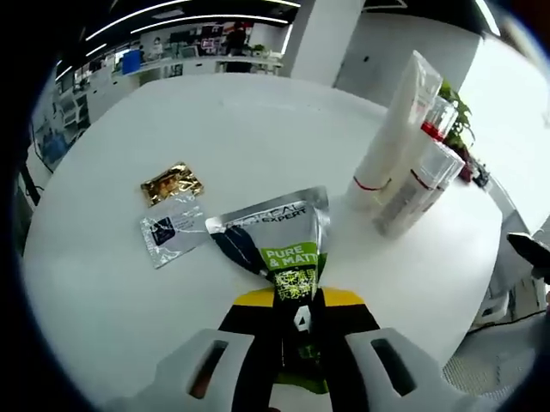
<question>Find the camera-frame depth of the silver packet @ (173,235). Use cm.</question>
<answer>13.6 centimeters</answer>
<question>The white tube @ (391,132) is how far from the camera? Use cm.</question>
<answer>14.2 centimeters</answer>
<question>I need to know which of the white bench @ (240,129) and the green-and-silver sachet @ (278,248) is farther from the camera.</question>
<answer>the white bench</answer>
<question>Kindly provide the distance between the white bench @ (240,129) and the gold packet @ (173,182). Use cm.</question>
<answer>15.9 centimeters</answer>
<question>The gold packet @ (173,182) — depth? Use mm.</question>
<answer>172 millimeters</answer>
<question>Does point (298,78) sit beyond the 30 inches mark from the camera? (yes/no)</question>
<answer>yes</answer>
